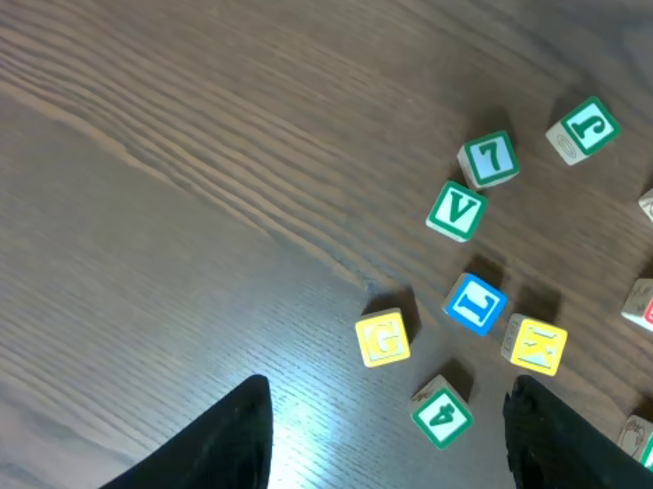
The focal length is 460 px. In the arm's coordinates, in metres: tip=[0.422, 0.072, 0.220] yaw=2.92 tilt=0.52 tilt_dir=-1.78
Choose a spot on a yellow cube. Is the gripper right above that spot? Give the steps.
Yellow cube: at (384, 343)
Going straight down, the gripper lands at: (384, 314)
Error right in the image ≈ 0.000 m
Error up in the image ≈ -0.018 m
Image right, in the arm's axes = (cos(yaw), sin(yaw)) = (cos(2.92), sin(2.92)) = (-0.976, 0.220)
Image up, in the arm's axes = (-sin(yaw), cos(yaw)) = (-0.220, -0.976)
Move = error right · image right + error up · image up = 0.000 · (-0.976, 0.220) + (-0.018) · (-0.220, -0.976) = (0.004, 0.018) m
Goal = tip + move = (0.422, 0.072) + (0.004, 0.018) = (0.426, 0.090) m
Distance to move = √(0.004² + 0.018²) = 0.018 m
Lined up (within 0.02 m)? 0.018 < 0.02, so yes
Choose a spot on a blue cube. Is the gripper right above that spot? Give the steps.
Blue cube: at (473, 305)
Going straight down, the gripper lands at: (384, 314)
Error right in the image ≈ 0.057 m
Error up in the image ≈ 0.007 m
Image right, in the arm's axes = (cos(yaw), sin(yaw)) = (cos(2.92), sin(2.92)) = (-0.976, 0.220)
Image up, in the arm's axes = (-sin(yaw), cos(yaw)) = (-0.220, -0.976)
Move = error right · image right + error up · image up = 0.057 · (-0.976, 0.220) + 0.007 · (-0.220, -0.976) = (-0.057, 0.006) m
Goal = tip + move = (0.422, 0.072) + (-0.057, 0.006) = (0.365, 0.078) m
Distance to move = √((-0.057)² + 0.006²) = 0.057 m
Lined up (within 0.02 m)? 0.057 ≥ 0.02, so no
